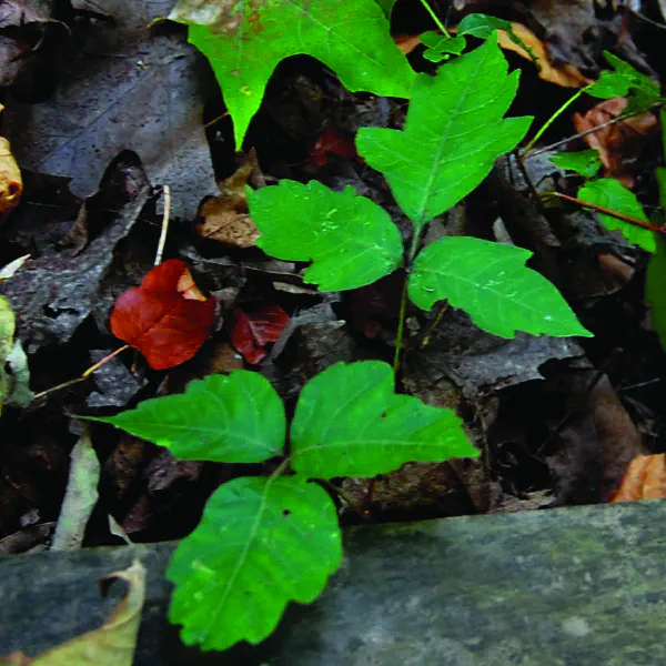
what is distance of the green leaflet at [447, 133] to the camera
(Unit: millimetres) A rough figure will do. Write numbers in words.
three hundred seventy-four millimetres

